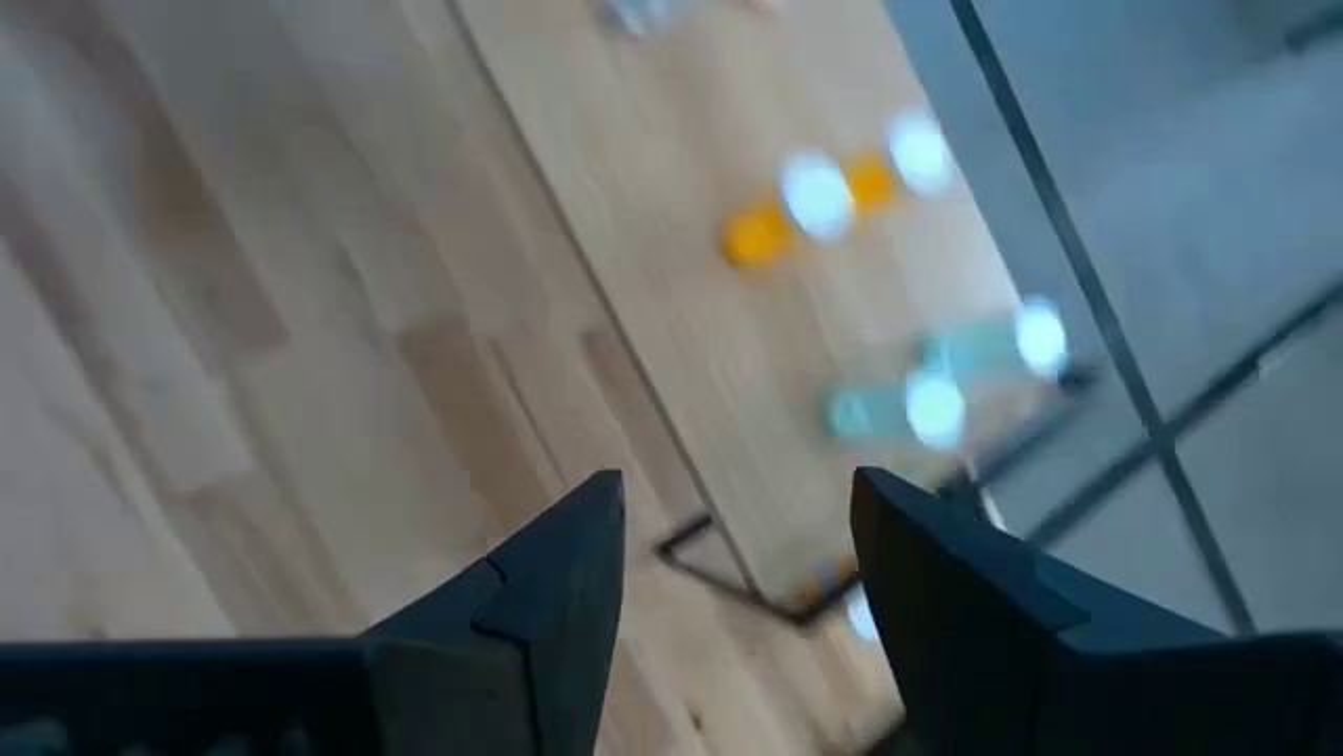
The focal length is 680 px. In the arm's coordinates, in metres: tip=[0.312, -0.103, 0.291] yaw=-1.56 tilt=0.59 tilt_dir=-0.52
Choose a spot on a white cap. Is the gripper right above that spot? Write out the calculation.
White cap: at (813, 185)
Spot straight below the gripper: (530, 479)
Gap right in the picture: about 0.067 m
Gap up in the picture: about 0.099 m
Picture right, in the arm's axes = (cos(yaw), sin(yaw)) = (cos(-1.56), sin(-1.56)) = (0.011, -1.000)
Picture up, in the arm's axes = (-sin(yaw), cos(yaw)) = (1.000, 0.011)
Move = gap right * picture right + gap up * picture up = 0.067 * (0.011, -1.000) + 0.099 * (1.000, 0.011) = (0.100, -0.066) m
Target = tip + move = (0.312, -0.103) + (0.100, -0.066) = (0.412, -0.169) m
Length of the move = sqrt(0.100^2 + (-0.066)^2) = 0.120 m
Lined up (within 0.02 m)? 0.120 >= 0.02, so no
